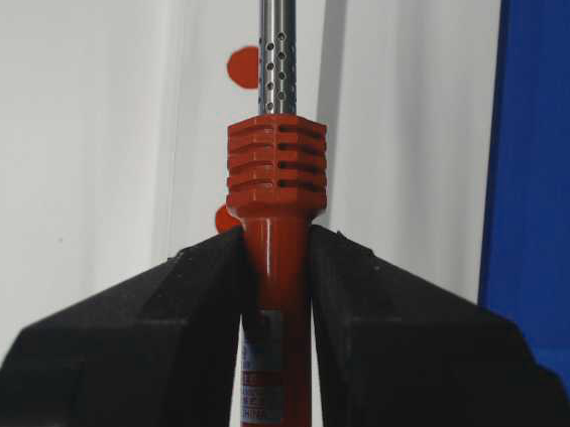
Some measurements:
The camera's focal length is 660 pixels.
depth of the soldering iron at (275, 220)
15.0 cm
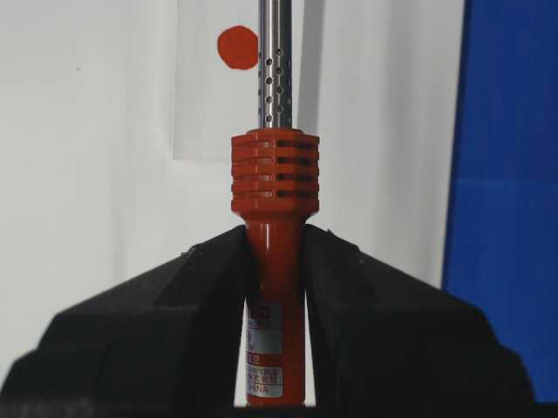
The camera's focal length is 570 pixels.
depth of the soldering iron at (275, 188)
14.6 cm
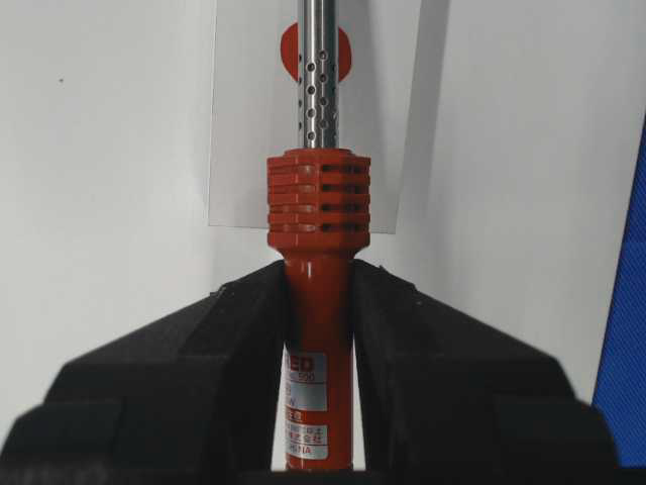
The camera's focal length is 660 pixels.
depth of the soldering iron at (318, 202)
14.5 cm
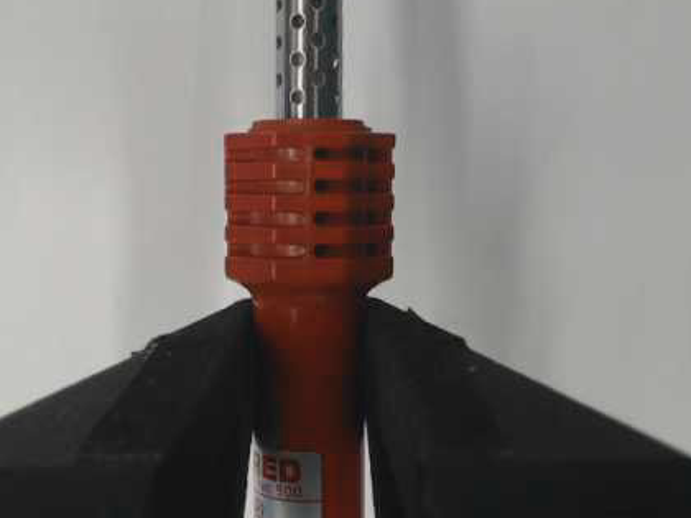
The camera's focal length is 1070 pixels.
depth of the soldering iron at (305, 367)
14.9 cm
